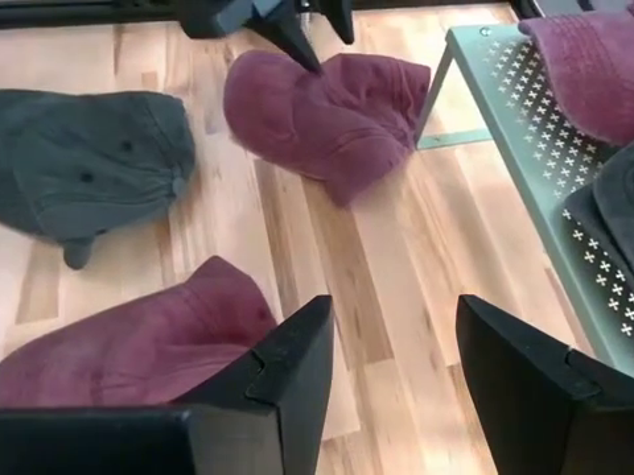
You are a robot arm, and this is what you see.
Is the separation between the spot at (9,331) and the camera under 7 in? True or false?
false
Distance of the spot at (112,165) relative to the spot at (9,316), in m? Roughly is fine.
0.15 m
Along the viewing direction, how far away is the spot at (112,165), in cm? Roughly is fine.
40 cm
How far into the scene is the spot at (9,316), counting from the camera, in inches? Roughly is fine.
15 in
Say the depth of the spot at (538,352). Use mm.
69 mm
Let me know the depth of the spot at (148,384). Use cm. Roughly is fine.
29 cm
